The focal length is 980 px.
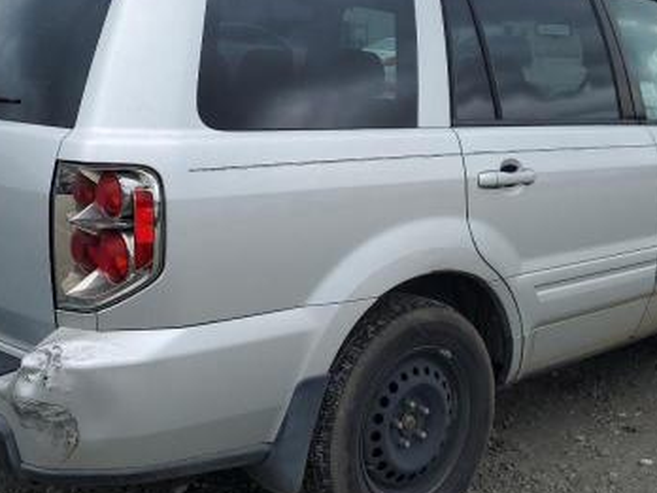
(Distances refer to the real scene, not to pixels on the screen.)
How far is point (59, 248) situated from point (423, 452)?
1.36m

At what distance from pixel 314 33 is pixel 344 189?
467 millimetres

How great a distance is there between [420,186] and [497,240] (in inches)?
16.0

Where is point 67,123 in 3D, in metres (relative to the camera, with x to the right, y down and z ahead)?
(-0.64, -0.30, 2.37)

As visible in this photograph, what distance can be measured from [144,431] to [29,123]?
32.3 inches

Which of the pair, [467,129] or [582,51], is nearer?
[467,129]

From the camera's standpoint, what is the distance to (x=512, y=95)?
323cm

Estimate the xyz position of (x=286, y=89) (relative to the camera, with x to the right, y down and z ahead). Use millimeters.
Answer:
(-114, -423, 2619)

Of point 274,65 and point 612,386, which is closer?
point 274,65

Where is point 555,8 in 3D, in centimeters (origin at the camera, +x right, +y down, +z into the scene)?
(83, -86, 351)

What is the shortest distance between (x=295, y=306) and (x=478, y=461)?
3.41ft

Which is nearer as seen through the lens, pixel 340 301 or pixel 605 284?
pixel 340 301

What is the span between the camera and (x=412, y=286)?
302cm

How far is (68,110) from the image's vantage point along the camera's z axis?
2.39 m

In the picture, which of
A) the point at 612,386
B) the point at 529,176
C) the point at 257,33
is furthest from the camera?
the point at 612,386

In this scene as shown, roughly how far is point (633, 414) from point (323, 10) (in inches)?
95.6

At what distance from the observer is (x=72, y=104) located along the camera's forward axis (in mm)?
2386

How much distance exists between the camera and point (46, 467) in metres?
2.36

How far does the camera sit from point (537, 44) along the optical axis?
3.39 m

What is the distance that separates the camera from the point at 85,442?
2314 millimetres

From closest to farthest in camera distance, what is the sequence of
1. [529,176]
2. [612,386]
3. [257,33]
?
1. [257,33]
2. [529,176]
3. [612,386]

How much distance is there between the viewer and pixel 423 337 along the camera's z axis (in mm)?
2923

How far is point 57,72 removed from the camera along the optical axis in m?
2.48
